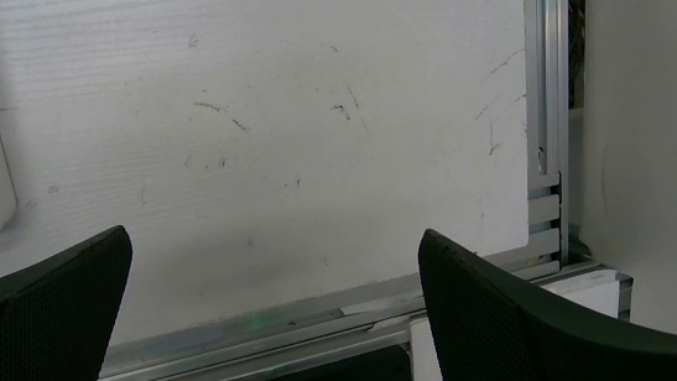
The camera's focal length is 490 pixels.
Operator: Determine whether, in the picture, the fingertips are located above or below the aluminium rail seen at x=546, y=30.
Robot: below
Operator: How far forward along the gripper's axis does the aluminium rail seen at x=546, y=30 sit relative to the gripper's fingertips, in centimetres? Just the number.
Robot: 25.0
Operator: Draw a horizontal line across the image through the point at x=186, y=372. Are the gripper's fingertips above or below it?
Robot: above
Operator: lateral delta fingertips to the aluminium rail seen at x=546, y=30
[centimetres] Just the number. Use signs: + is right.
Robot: +20.1
